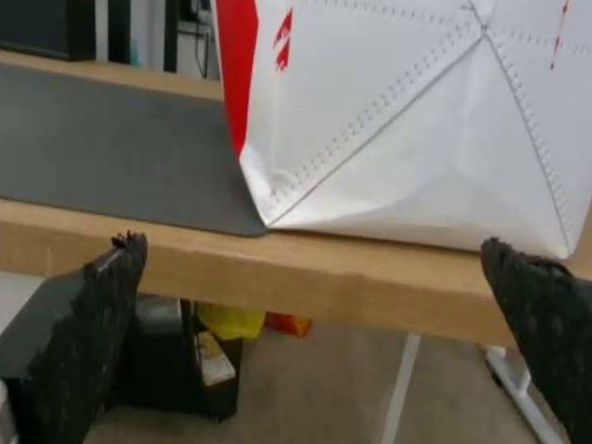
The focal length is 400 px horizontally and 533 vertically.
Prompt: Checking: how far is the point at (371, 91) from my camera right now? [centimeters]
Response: 21.3 centimeters

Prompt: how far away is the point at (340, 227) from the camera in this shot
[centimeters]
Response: 22.5 centimeters

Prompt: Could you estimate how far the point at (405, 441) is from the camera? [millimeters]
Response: 1249 millimeters

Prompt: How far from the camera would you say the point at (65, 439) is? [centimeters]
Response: 8.2 centimeters

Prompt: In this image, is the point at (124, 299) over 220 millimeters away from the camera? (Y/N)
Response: N

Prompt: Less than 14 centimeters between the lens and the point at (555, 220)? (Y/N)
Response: N

